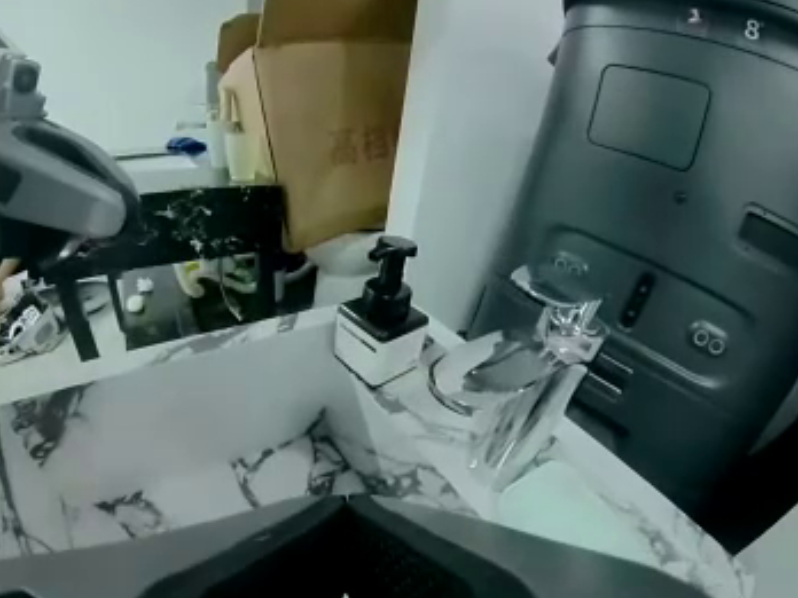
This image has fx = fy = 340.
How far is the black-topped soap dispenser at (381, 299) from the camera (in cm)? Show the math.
Physical span ≈ 13.5 cm
Opposite edges: (381, 237), (381, 383)
Span in pixels = 383 - 237 = 146 px
Depth = focal length · physical span / span in pixels = 340 · 13.5 / 146 = 31.4 cm
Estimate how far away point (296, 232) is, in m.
0.807
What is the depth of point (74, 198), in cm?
13.4
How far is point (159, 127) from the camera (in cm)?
253.9
